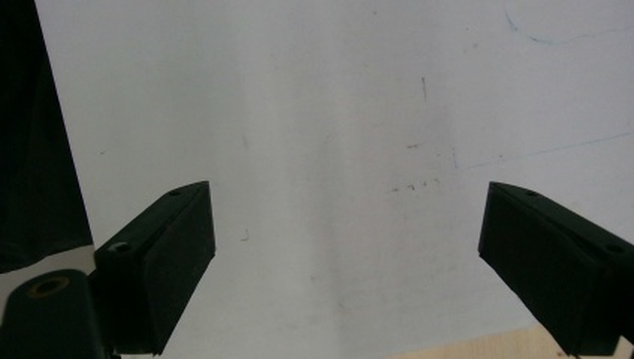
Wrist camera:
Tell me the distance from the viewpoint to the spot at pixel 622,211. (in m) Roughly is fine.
0.23 metres from the camera.

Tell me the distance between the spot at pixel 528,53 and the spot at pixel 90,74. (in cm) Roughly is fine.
They're about 29 centimetres apart.

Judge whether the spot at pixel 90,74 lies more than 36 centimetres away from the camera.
no

